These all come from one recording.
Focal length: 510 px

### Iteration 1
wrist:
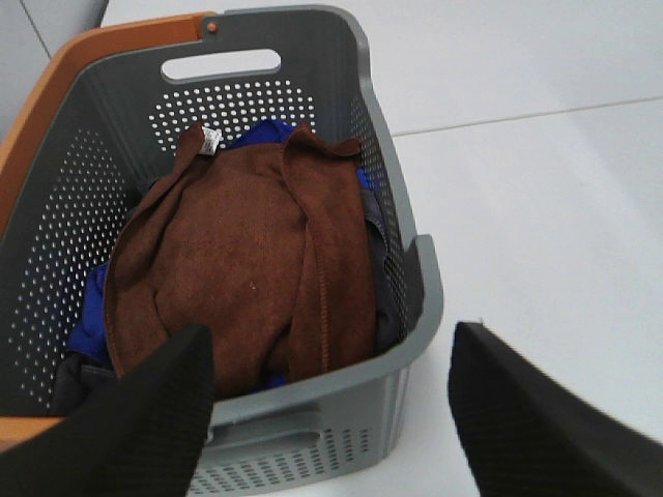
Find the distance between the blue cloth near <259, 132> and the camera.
The camera is 539 millimetres from the blue cloth near <259, 132>.
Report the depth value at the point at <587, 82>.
Approximately 685 millimetres.
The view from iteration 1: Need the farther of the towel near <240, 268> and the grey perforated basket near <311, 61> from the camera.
The more distant is the grey perforated basket.

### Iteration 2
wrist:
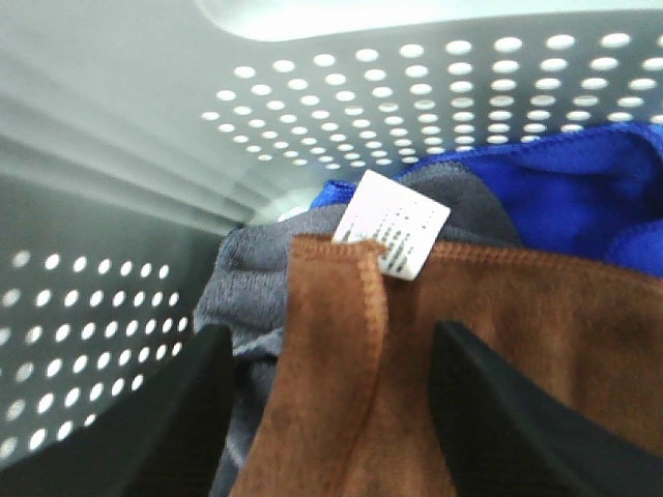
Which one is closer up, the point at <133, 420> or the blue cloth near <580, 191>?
The point at <133, 420> is closer to the camera.

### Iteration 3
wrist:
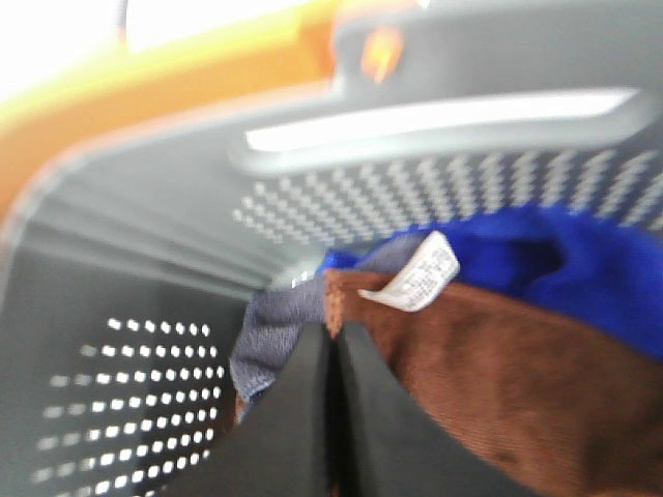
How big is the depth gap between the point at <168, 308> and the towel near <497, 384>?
Around 38 millimetres deeper.
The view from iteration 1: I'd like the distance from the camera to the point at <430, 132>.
It's about 636 millimetres away.
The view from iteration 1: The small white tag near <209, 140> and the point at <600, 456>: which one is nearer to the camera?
The closer one is the point at <600, 456>.
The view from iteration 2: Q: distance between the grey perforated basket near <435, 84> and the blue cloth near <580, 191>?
That's roughly 63 millimetres.
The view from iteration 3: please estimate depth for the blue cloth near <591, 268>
Depth: 198 millimetres.
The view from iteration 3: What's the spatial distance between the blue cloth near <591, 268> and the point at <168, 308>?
Around 177 millimetres, point to point.
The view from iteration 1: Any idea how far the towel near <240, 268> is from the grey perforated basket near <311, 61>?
Roughly 247 millimetres in a straight line.
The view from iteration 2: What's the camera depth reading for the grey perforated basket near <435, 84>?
Depth: 132 millimetres.
